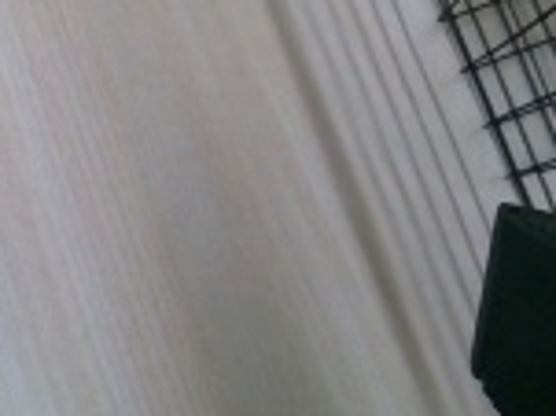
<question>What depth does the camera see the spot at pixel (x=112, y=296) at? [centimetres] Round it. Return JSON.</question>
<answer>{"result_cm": 19}</answer>
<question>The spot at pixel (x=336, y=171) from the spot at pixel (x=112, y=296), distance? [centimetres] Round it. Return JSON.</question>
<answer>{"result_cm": 6}</answer>
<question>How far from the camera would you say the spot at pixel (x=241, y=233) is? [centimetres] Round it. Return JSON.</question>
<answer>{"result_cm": 19}</answer>
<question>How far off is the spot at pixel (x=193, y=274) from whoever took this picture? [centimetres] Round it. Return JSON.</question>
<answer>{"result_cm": 19}</answer>
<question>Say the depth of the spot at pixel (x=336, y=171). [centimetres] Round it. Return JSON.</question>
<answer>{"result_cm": 20}</answer>
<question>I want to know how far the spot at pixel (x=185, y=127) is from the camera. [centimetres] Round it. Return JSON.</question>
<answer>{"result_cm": 19}</answer>
